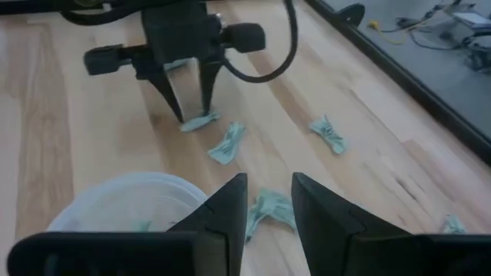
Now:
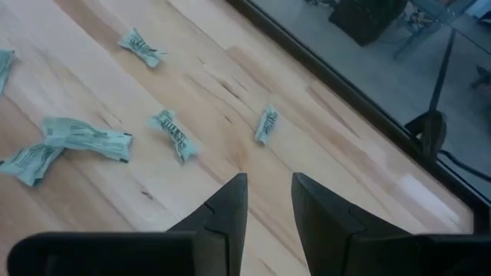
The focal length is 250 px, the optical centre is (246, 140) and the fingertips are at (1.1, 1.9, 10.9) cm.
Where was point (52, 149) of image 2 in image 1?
[261, 214]
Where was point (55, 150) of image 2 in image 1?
[262, 215]
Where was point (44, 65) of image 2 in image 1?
[258, 139]
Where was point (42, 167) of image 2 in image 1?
[252, 227]
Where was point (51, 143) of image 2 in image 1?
[265, 211]
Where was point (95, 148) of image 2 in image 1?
[291, 223]
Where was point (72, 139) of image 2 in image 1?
[278, 212]
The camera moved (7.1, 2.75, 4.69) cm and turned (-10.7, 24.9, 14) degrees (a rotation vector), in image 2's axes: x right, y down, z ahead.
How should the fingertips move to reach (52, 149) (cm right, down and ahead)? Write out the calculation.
Match in image 1: (261, 214)
Lens distortion: small
With the camera's turn undone = (261, 214) rotated by (10.7, -24.9, -14) degrees = (163, 176)
Parallax in x = 163 - 52 = 111 px
Pixels from centre = 163 - 246 = -83 px
Depth = (focal length * move right - pixels from centre * move ahead) / parallax = (250 * 7.1 - (-83) * 4.69) / 111 = (1775 - (-389.27)) / 111 = 2164.27 / 111 = 19.5 cm
Right of the camera ~ -15.4 cm
Down from the camera ~ 0.7 cm
From the fingertips = (right, down, depth) - fingertips = (-15.4, 0.7, 19.5) - (1.1, 1.9, 10.9) = (-16.5, -1.2, 8.6) cm
Would closing now pinch that exact spot? no
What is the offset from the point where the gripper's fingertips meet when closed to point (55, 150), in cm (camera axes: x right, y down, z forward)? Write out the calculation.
Match in image 1: (262, 215)
Lens distortion: small
With the camera's turn undone = (262, 215) rotated by (10.7, -24.9, -14) degrees = (164, 176)
Parallax in x = 164 - 55 = 109 px
Pixels from centre = 164 - 246 = -82 px
Depth = (focal length * move right - pixels from centre * move ahead) / parallax = (250 * 7.1 - (-82) * 4.69) / 109 = (1775 - (-384.58)) / 109 = 2159.58 / 109 = 19.8 cm
Right of the camera ~ -15.4 cm
Down from the camera ~ 0.8 cm
From the fingertips = (right, down, depth) - fingertips = (-15.4, 0.8, 19.8) - (1.1, 1.9, 10.9) = (-16.5, -1.1, 8.9) cm
Would closing now pinch that exact spot? no
